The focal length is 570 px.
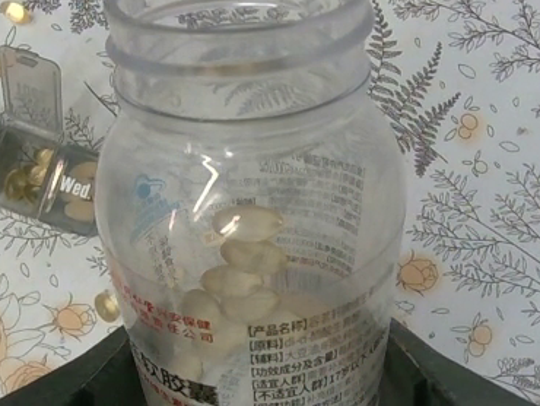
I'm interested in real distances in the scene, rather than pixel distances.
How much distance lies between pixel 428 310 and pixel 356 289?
208 millimetres

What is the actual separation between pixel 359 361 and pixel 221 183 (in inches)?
1.71

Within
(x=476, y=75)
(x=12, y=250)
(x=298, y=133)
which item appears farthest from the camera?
(x=476, y=75)

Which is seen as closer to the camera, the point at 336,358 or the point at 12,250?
the point at 336,358

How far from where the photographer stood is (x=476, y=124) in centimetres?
30.1

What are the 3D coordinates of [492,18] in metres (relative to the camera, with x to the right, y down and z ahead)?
(0.118, -0.097, 0.310)

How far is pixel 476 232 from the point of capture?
0.292 metres

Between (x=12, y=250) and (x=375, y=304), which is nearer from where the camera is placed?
(x=375, y=304)

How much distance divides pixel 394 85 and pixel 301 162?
0.235 metres

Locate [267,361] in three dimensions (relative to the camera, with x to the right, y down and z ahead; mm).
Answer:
(0, 25, 90)

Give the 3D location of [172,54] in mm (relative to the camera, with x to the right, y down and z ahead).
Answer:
(-13, -19, 77)

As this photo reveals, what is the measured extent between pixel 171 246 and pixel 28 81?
21.1 cm

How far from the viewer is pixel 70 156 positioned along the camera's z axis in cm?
27.6

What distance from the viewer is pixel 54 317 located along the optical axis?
0.913 ft

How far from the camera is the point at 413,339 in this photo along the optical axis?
117mm

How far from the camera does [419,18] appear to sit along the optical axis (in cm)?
30.8

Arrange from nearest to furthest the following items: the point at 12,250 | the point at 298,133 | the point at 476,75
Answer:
the point at 298,133
the point at 12,250
the point at 476,75

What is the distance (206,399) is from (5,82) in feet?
0.786

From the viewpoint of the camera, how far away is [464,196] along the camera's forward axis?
0.968 feet

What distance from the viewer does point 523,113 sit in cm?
30.3

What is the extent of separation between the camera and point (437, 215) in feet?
0.962

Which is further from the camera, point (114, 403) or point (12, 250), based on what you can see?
point (12, 250)

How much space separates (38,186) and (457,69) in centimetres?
22.1
